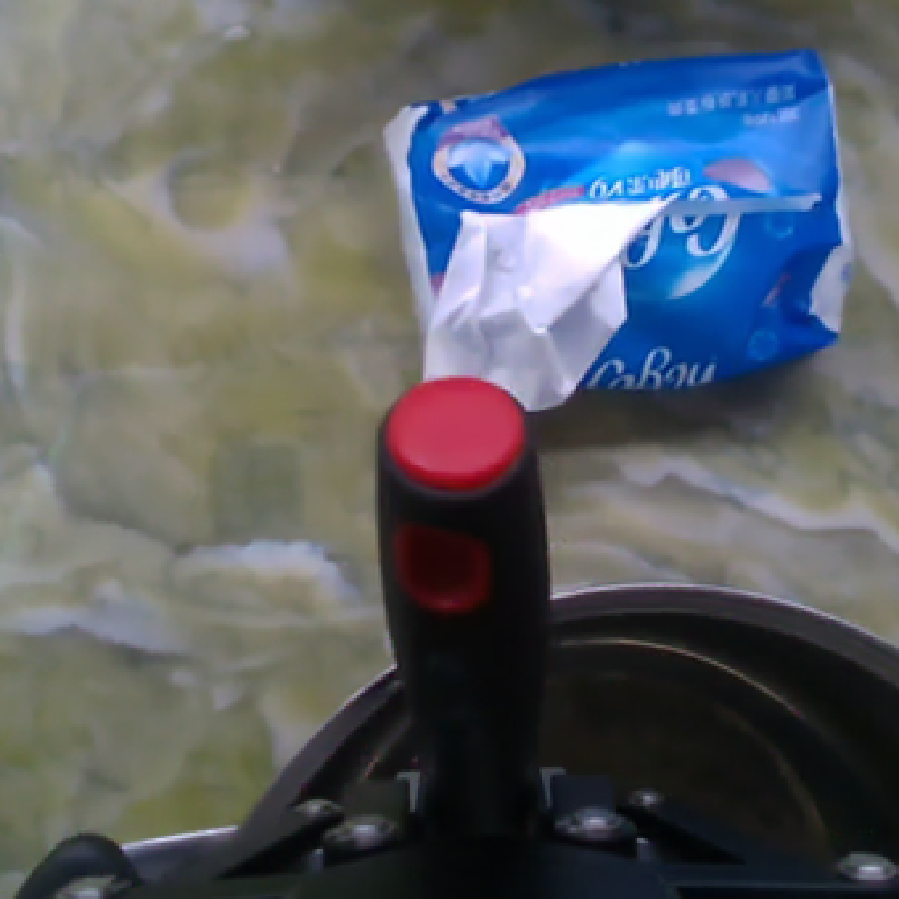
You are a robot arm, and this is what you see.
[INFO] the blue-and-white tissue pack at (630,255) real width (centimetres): 14.3
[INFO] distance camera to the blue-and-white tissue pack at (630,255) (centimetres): 38.0
